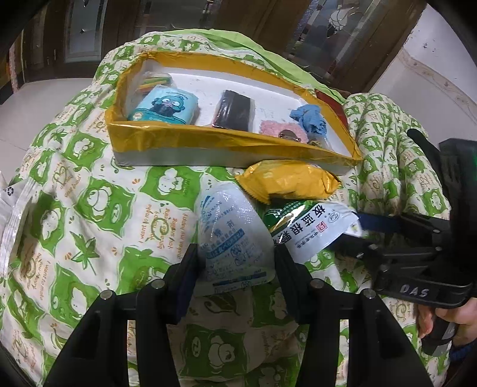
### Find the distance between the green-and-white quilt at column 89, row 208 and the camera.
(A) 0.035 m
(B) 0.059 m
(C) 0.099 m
(C) 0.099 m

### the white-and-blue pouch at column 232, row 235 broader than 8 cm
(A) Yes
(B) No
(B) No

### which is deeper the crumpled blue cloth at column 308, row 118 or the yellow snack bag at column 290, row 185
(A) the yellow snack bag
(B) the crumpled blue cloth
(B) the crumpled blue cloth

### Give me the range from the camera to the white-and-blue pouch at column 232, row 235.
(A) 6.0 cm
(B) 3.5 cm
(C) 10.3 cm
(C) 10.3 cm

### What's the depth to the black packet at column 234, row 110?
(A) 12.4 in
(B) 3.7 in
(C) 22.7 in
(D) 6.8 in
(D) 6.8 in

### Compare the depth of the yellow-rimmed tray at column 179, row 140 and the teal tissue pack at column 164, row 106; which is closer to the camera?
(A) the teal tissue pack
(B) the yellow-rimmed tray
(B) the yellow-rimmed tray

